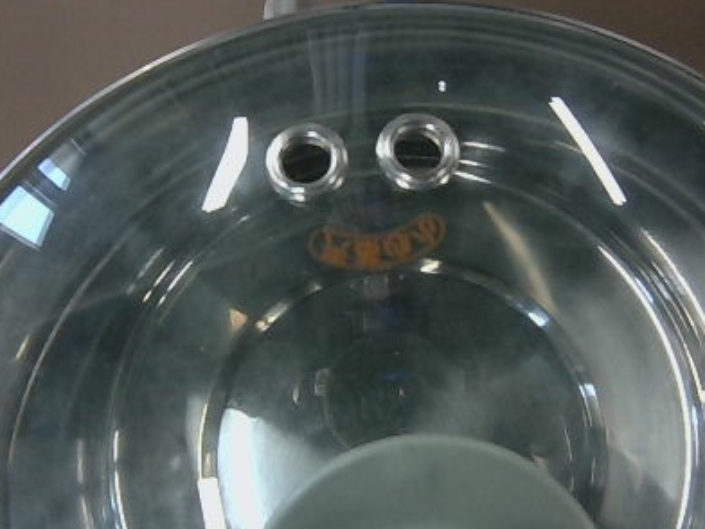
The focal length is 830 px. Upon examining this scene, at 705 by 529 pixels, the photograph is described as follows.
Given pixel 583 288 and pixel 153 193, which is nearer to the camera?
pixel 153 193

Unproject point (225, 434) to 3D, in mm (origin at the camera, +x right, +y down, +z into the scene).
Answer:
(-42, 56, 274)

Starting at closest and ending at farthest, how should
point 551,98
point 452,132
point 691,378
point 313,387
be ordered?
point 551,98 < point 452,132 < point 691,378 < point 313,387

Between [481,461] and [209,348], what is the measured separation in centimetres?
13.3

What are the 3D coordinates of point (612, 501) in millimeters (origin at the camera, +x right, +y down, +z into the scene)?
(84, 77, 266)

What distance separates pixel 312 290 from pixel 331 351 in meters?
0.02

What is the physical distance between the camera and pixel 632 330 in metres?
0.25

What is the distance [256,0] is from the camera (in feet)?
1.03

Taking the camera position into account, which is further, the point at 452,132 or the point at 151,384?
the point at 151,384

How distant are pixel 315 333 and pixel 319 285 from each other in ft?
0.06

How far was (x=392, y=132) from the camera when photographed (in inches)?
8.69

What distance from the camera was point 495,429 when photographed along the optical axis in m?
0.27

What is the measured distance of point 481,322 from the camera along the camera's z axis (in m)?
0.27

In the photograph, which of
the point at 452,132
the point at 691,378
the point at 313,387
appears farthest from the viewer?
the point at 313,387

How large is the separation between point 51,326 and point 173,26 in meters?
0.15

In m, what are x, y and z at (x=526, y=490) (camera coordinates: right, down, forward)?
(0.032, 0.042, 0.152)

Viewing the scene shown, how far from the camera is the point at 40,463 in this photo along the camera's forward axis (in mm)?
219

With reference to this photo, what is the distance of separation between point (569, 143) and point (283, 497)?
15.1cm

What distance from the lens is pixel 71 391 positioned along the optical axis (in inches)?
9.07

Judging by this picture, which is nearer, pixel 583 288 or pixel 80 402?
pixel 80 402

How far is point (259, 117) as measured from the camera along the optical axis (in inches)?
8.11

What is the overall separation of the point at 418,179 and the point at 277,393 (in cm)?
8.8

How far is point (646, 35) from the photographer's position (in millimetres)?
308
